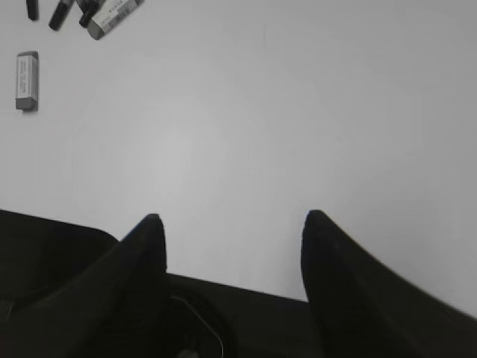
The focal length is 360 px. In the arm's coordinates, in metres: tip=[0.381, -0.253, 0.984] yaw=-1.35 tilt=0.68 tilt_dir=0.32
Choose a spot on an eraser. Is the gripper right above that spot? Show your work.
Eraser: at (26, 79)
Where the gripper would land: (251, 252)
Offset right in the picture ≈ -0.200 m
Offset up in the picture ≈ 0.156 m
Picture right, in the arm's axes = (cos(yaw), sin(yaw)) = (cos(-1.35), sin(-1.35)) = (0.219, -0.976)
Picture up, in the arm's axes = (-sin(yaw), cos(yaw)) = (0.976, 0.219)
Move = offset right × picture right + offset up × picture up = -0.200 × (0.219, -0.976) + 0.156 × (0.976, 0.219) = (0.108, 0.229) m
Target = tip + move = (0.381, -0.253) + (0.108, 0.229) = (0.489, -0.024) m
Length of the move = √(0.108² + 0.229²) = 0.253 m
Lined up (within 0.02 m)? 0.253 ≥ 0.02, so no
